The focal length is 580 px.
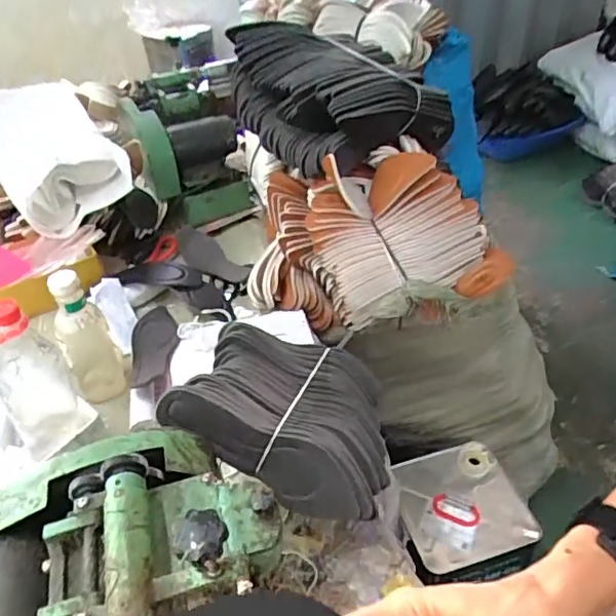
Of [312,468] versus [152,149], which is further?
[152,149]

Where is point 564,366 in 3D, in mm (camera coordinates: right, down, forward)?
(761, 172, 1731)

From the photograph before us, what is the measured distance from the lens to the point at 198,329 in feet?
3.341

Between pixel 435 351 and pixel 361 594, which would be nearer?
pixel 361 594

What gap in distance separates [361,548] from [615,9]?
7.879ft

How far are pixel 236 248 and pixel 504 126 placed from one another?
1.743 meters

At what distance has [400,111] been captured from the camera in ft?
2.937

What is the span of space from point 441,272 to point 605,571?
68.8 cm

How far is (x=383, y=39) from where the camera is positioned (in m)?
1.227

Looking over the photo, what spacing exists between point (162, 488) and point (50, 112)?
863mm

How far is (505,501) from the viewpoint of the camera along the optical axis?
1131 mm

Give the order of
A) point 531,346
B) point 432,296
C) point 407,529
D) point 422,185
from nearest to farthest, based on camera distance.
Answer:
point 422,185
point 432,296
point 407,529
point 531,346

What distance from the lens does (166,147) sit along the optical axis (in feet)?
3.882

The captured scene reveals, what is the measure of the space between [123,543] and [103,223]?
0.846 metres

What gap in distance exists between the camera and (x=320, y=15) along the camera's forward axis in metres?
1.318

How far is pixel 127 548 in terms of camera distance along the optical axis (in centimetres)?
45.6

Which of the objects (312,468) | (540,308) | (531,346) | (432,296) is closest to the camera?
(312,468)

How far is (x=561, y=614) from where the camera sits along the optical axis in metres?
0.303

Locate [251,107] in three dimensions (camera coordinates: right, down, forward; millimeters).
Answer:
(-97, -343, 995)

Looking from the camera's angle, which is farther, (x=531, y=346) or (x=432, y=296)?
(x=531, y=346)

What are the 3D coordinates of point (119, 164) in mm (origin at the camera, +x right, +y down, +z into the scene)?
(-341, -260, 1055)

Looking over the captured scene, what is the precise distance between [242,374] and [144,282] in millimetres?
397

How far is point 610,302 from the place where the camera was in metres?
1.918
